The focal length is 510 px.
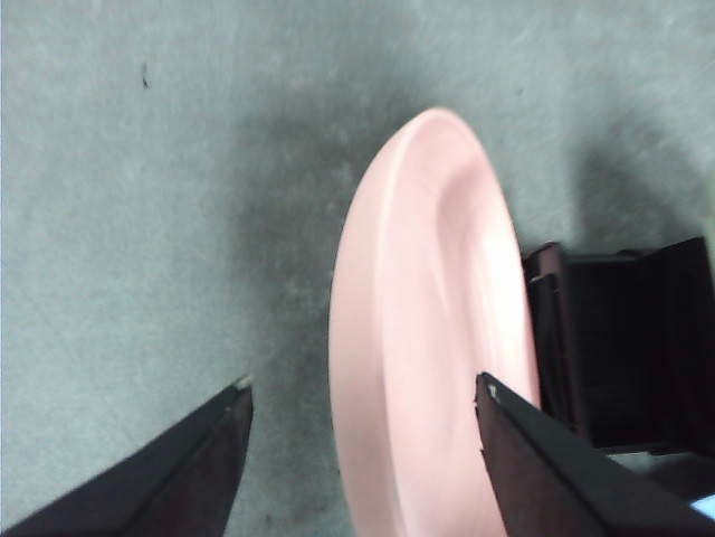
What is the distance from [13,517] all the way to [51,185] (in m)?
0.180

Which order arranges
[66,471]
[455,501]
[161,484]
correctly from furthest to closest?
[66,471], [455,501], [161,484]

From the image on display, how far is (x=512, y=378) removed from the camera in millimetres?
276

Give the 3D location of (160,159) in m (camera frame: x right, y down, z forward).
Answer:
(-0.122, -0.065, 0.303)

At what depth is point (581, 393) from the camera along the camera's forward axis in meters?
0.231

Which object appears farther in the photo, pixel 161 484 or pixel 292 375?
pixel 292 375

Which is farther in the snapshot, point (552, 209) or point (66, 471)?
point (552, 209)

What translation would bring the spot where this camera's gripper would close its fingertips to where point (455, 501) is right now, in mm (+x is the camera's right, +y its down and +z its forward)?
(39, 74, 104)

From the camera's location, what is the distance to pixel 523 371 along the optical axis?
27.8cm

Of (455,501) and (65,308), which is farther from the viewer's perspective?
(65,308)

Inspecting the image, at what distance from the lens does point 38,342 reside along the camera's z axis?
0.277m

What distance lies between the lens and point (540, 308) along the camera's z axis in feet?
0.947

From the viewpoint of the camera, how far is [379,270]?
0.147m

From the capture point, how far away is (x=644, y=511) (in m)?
0.070

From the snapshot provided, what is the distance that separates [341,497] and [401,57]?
0.892ft

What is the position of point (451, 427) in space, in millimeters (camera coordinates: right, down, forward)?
(41, 75, 240)

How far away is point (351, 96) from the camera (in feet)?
1.063

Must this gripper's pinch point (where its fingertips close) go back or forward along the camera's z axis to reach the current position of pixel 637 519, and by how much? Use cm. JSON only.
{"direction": "back", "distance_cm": 5.5}

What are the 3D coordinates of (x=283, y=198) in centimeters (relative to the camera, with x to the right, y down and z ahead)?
(-5.0, -4.3, 30.7)

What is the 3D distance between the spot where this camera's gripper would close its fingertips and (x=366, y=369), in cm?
1.8

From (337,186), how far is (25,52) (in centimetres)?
20.6

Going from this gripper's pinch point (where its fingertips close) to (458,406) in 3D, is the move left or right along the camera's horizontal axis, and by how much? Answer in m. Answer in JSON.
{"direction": "right", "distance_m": 0.044}

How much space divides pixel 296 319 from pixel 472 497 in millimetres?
131

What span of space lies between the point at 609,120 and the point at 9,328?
386 millimetres

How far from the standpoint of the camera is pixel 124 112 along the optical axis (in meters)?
0.306

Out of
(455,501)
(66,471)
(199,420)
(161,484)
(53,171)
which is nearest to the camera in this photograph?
(161,484)

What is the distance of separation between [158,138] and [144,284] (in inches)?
3.50
